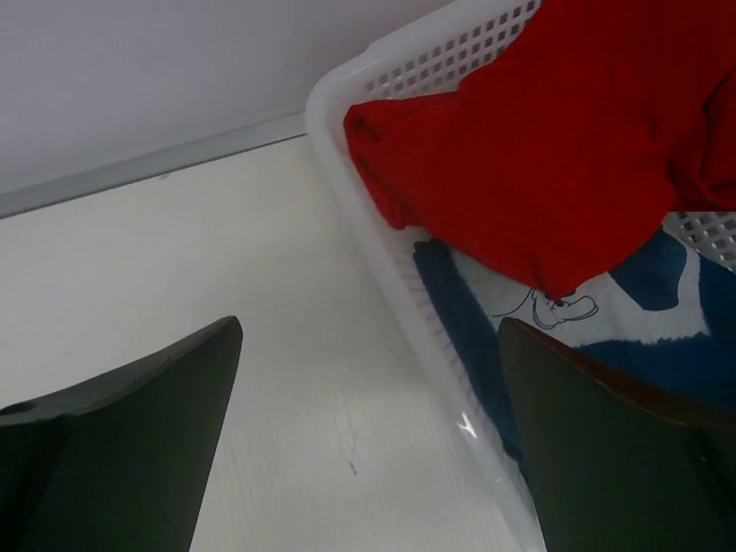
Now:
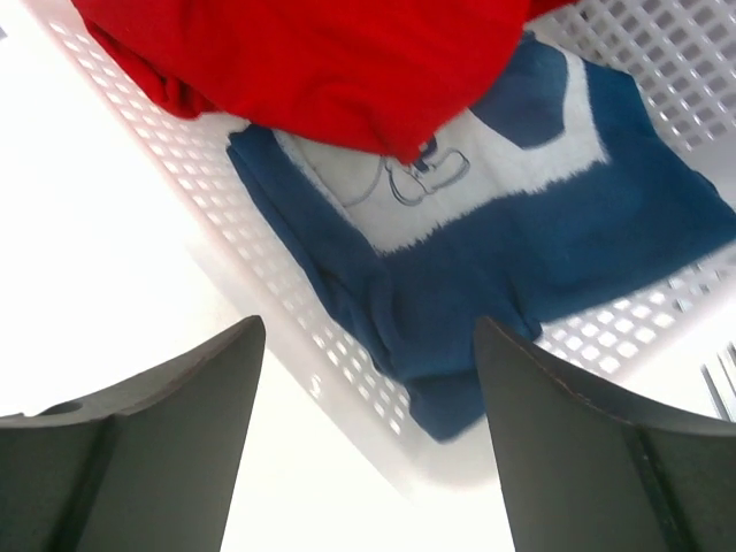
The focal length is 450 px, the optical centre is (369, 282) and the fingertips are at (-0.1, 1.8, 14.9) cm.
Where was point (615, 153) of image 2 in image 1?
[716, 330]
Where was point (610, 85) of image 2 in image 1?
[717, 278]
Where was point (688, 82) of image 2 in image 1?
out of view
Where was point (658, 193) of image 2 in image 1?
out of view
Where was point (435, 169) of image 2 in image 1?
[568, 306]
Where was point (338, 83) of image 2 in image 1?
[515, 232]
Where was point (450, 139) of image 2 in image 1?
[588, 289]
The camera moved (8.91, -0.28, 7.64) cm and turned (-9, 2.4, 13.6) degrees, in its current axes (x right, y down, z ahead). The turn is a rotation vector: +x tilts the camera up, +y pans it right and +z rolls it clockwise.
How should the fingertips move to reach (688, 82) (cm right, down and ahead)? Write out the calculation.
Match in image 1: out of view, so can't triangulate
Depth ≈ 23.3 cm
Right of the camera ≈ 16.7 cm
Down from the camera ≈ -10.5 cm
From the fingertips = (right, down, depth) - fingertips = (16.7, -10.5, 23.3) - (-0.1, 1.8, 14.9) = (16.8, -12.3, 8.4) cm
Between the fingers? no
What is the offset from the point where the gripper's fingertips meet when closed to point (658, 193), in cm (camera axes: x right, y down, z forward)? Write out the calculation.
Match in image 1: out of view, so can't triangulate
Depth ≈ 21.6 cm
Right of the camera = (x - centre x) × depth / focal length = (658 - 369) × 21.6 / 450 = 13.9 cm
Down from the camera = (y - centre y) × depth / focal length = (193 - 282) × 21.6 / 450 = -4.3 cm
From the fingertips = (right, down, depth) - fingertips = (13.9, -4.3, 21.6) - (-0.1, 1.8, 14.9) = (14.0, -6.1, 6.7) cm
Between the fingers? no
